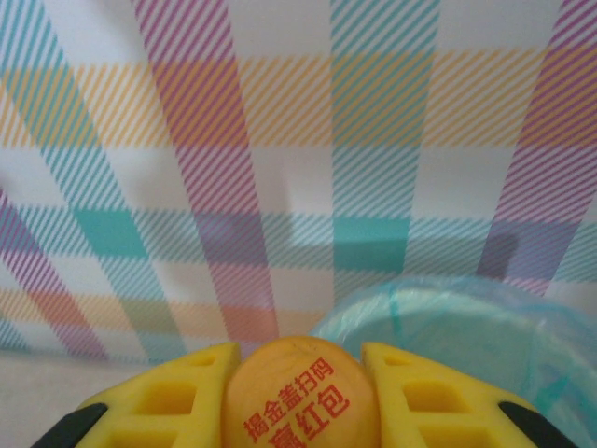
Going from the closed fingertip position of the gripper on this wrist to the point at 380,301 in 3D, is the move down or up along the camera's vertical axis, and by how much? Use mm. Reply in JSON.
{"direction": "down", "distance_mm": 43}

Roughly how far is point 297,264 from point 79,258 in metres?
0.33

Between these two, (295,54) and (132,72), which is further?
(132,72)

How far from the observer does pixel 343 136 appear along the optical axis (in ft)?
1.20

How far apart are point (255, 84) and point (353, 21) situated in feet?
0.34

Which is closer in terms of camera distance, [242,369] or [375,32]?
[242,369]

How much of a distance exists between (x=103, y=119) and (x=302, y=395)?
41.6cm

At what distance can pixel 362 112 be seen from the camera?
350mm

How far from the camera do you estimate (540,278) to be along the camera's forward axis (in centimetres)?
44.0

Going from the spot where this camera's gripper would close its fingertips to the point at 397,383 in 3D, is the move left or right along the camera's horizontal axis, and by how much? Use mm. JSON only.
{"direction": "right", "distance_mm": 18}

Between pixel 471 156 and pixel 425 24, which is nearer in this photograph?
pixel 425 24

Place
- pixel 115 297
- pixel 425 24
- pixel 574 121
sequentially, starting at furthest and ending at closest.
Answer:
pixel 115 297 → pixel 574 121 → pixel 425 24

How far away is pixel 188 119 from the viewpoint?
381 millimetres

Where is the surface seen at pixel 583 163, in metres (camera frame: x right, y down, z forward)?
(0.277, -0.059, 0.348)

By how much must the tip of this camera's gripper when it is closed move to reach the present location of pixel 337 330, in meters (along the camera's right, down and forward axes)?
(0.042, 0.070, 0.273)

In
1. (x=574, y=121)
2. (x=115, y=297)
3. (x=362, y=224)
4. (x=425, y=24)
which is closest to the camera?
(x=425, y=24)

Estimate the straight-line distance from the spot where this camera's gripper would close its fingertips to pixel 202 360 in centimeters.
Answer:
2.5

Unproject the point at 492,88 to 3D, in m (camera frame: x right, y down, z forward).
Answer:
(0.174, -0.120, 0.319)

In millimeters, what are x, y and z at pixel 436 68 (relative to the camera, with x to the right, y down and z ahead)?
(124, -136, 317)

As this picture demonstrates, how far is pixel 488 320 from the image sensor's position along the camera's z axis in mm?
343

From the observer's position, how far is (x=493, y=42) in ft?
0.98

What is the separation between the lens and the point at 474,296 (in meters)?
0.36

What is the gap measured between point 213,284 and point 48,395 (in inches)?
15.54

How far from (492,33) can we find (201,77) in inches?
10.15

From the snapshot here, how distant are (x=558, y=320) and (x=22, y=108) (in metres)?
0.58

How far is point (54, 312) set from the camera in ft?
2.11

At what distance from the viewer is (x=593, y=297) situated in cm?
44.5
